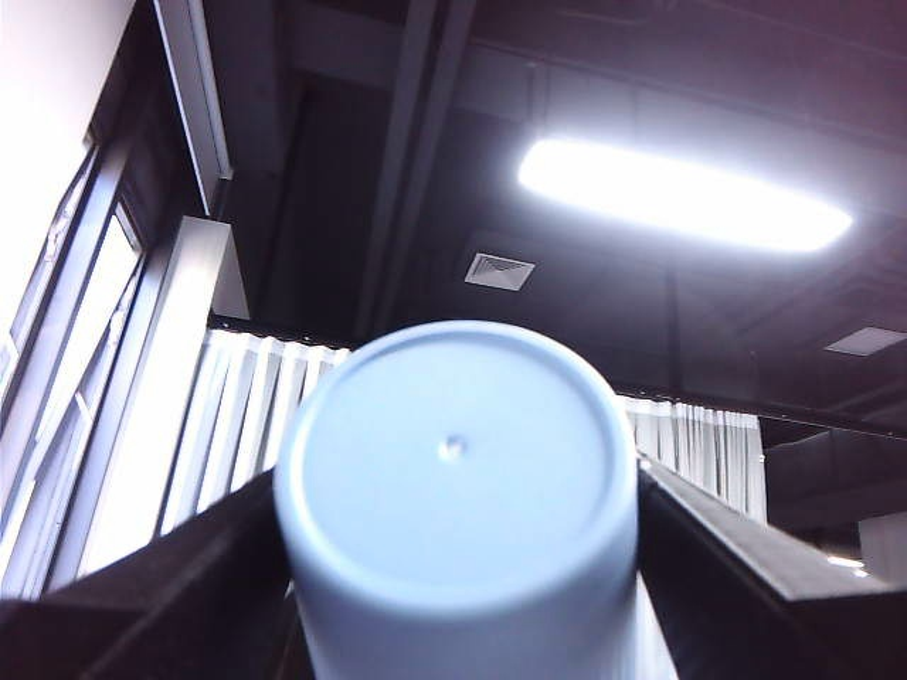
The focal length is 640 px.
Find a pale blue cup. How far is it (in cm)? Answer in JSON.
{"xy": [454, 469], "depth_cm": 10.1}
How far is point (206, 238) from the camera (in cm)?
331.1
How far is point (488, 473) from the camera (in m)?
0.101
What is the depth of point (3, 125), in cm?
137.2
